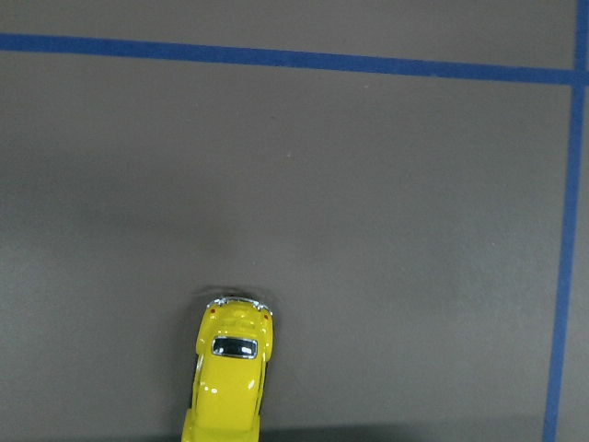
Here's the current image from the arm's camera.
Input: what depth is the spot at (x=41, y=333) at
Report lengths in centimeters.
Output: 25.2 cm.
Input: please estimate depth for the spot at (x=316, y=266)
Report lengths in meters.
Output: 0.261 m.
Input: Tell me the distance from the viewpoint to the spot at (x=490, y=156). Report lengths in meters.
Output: 0.263 m.
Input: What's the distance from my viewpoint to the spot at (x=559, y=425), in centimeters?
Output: 28.3 cm.
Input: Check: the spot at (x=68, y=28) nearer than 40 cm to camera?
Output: Yes.
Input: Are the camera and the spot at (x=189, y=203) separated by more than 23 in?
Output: No.
